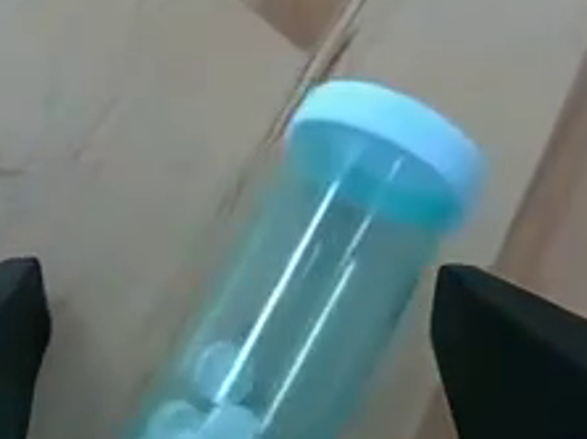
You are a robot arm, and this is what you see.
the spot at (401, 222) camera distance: 0.12 m.
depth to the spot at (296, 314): 0.11 m.
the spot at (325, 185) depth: 0.12 m.
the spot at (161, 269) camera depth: 0.12 m.
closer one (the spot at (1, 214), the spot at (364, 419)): The spot at (1, 214).
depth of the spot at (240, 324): 0.11 m.
